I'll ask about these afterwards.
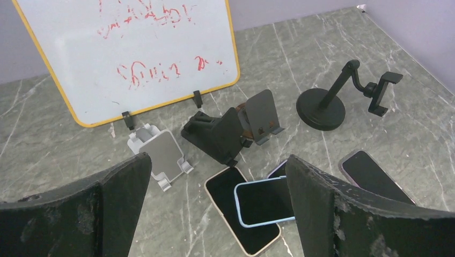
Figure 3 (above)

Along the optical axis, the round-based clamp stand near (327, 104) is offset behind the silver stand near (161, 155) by 11.6 centimeters.
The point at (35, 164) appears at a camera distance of 42.9 centimeters.
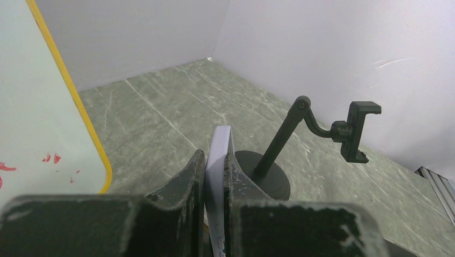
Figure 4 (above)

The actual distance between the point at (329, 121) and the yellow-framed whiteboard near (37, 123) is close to 67.7 centimeters.
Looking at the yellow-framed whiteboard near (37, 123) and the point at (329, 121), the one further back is the point at (329, 121).
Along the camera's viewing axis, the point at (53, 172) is 19.2 centimeters out.
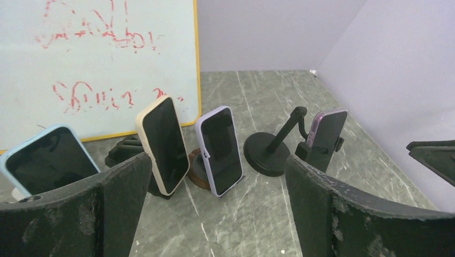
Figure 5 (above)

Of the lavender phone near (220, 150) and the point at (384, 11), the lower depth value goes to the lavender phone near (220, 150).
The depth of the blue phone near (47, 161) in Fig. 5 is 25.6 centimeters.
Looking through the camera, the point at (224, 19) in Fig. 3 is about 47.5 centimeters away.
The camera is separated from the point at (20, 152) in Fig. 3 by 43.9 centimeters.
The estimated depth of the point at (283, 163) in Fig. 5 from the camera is 50.3 centimeters.
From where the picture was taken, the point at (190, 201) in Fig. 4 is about 7.6 centimeters away.
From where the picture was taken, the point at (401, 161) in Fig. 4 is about 65.7 centimeters away.
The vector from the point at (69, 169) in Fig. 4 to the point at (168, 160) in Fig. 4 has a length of 14.1 centimeters.
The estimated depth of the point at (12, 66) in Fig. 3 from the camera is 49.4 centimeters.
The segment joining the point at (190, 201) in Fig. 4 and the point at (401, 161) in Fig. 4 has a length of 77.7 centimeters.
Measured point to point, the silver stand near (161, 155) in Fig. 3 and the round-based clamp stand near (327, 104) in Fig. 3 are 37.2 centimeters apart.
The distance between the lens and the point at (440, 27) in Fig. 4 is 51.6 centimeters.
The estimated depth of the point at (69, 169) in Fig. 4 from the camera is 20.2 centimeters.
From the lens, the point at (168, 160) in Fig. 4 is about 33.1 centimeters away.
